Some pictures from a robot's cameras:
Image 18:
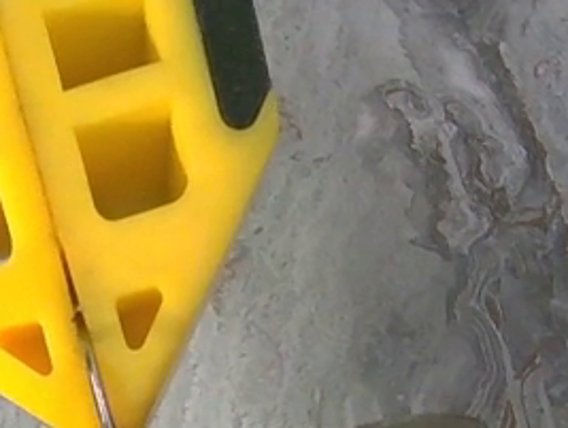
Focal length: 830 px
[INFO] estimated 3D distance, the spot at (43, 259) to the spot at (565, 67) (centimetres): 40
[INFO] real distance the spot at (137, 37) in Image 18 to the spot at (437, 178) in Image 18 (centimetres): 31
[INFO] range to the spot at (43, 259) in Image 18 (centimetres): 8
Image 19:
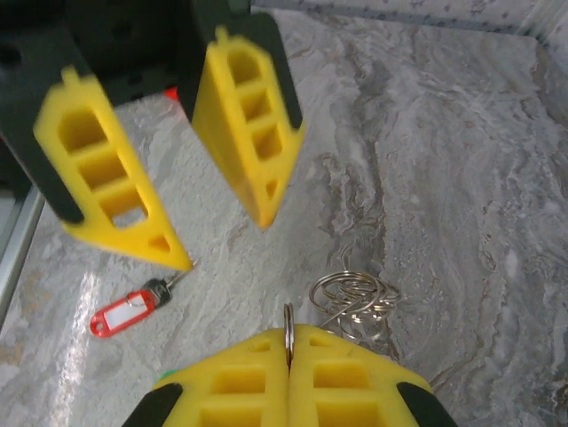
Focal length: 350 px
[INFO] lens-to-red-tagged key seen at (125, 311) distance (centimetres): 27
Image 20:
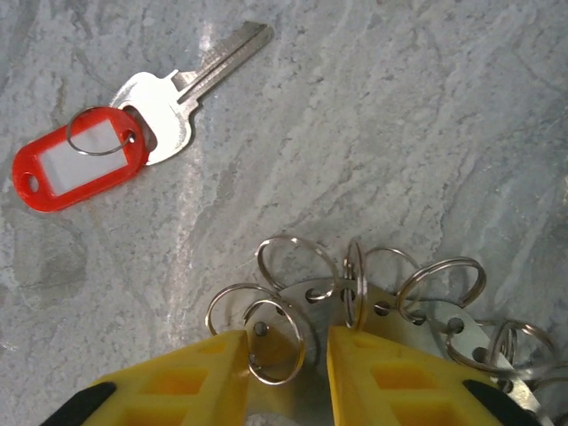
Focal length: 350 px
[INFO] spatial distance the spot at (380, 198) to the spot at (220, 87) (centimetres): 5
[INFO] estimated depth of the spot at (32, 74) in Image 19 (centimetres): 9
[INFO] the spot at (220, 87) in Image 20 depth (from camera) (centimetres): 10
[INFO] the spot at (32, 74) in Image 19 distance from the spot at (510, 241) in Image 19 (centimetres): 41
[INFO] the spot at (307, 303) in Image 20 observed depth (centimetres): 10
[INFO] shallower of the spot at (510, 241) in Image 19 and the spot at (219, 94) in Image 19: spot at (219, 94) in Image 19
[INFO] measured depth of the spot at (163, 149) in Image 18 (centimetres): 9
